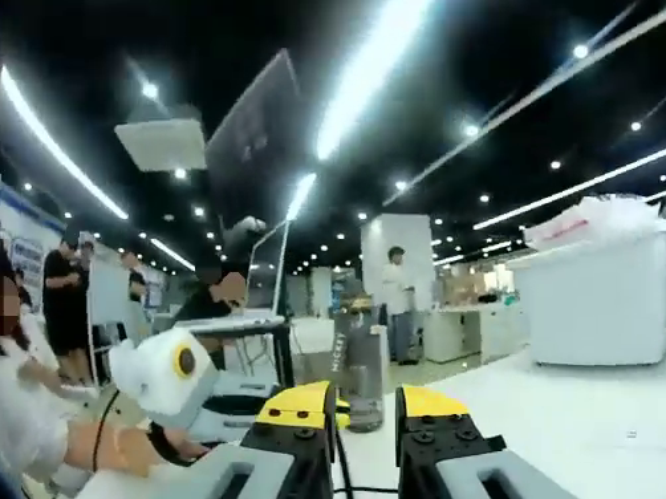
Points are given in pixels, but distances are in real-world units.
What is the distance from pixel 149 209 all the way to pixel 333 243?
12.785 feet

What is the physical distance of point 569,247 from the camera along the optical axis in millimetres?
413

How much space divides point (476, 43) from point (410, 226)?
12.577ft

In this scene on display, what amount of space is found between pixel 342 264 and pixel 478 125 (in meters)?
3.921

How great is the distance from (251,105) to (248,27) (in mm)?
1616

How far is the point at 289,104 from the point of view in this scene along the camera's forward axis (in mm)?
647

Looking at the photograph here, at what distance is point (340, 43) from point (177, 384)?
238.8cm

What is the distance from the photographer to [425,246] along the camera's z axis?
5.168 metres

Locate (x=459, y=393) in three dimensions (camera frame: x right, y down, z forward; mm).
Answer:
(252, 300, 481)

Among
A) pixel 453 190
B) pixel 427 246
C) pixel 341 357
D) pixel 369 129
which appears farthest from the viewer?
pixel 427 246

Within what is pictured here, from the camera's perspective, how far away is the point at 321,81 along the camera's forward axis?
7.240 ft

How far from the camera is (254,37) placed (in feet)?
5.606

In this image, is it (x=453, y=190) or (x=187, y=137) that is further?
(x=453, y=190)

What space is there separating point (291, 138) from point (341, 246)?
533.0 cm

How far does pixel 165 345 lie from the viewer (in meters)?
0.192

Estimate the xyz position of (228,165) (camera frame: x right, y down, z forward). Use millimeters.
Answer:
(-375, -293, 917)

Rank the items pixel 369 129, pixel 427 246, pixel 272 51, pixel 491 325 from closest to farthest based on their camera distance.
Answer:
pixel 272 51, pixel 491 325, pixel 369 129, pixel 427 246

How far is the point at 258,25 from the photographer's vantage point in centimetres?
160.6

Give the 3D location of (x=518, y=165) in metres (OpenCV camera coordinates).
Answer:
(2.818, -1.336, 3.517)

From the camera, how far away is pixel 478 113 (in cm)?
262.4

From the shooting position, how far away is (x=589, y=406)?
0.771 ft

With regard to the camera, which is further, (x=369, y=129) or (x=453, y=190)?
(x=453, y=190)

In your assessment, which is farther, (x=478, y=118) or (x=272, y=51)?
(x=478, y=118)
